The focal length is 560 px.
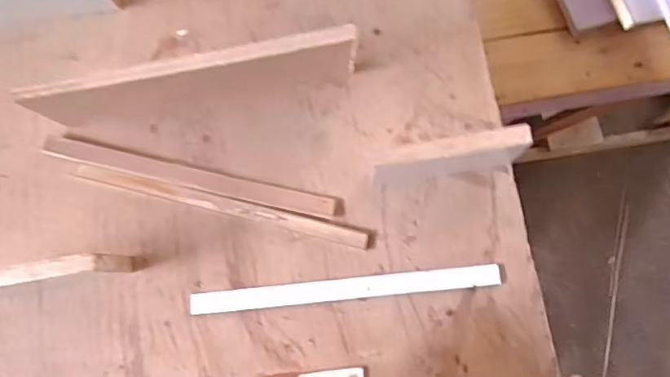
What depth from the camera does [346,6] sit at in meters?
0.614

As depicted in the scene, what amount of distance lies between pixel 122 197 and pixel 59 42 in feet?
0.646

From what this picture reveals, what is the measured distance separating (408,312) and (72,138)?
0.395 m

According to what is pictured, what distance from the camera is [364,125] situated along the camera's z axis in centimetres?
59.4

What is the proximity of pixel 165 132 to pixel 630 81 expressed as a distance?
600 mm

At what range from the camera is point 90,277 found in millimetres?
570

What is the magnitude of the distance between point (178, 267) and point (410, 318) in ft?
0.792

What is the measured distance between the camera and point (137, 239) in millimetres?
576

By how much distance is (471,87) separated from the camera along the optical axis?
0.598 meters

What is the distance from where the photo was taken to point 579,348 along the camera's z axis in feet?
3.906

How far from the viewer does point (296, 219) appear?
1.891 ft

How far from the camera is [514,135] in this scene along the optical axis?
508mm

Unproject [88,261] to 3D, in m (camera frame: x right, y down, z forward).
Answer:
(-0.217, 0.064, 0.493)

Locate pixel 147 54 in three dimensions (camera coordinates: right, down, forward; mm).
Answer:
(-207, -148, 617)

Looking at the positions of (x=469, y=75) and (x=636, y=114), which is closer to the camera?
(x=469, y=75)

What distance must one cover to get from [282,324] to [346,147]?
7.61 inches

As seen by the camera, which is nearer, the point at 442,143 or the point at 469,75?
the point at 442,143

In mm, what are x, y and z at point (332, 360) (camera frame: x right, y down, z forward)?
(-2, 170, 555)

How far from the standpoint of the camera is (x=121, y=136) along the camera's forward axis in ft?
1.955

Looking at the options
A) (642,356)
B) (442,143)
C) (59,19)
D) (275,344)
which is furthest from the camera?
(642,356)

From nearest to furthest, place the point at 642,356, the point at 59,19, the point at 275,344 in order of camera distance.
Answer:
the point at 275,344, the point at 59,19, the point at 642,356

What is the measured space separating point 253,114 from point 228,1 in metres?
0.136

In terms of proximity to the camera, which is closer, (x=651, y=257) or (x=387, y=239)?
(x=387, y=239)
